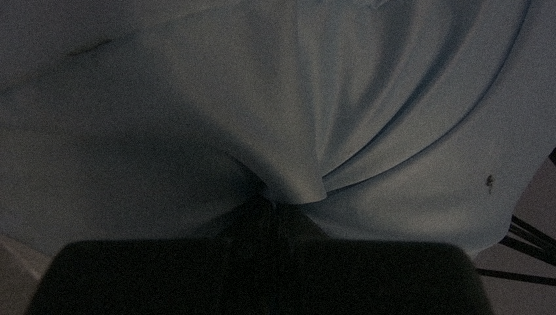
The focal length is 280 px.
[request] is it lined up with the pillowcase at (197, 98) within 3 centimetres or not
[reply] nope
